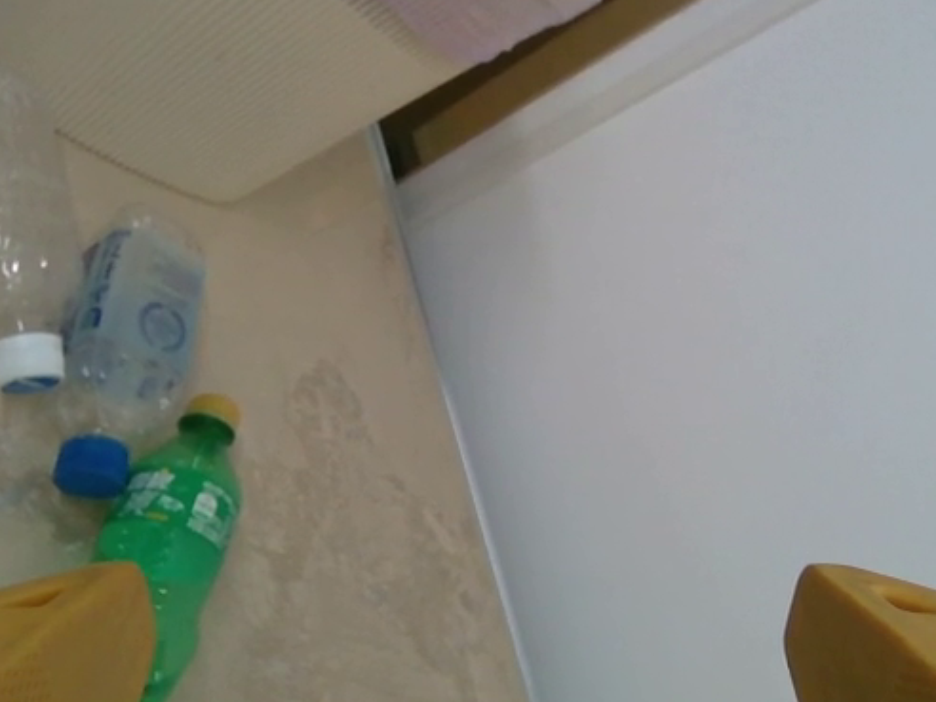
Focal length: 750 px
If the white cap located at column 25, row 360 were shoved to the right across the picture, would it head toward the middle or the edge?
The middle.
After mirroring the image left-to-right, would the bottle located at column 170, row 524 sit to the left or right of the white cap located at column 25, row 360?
Left.
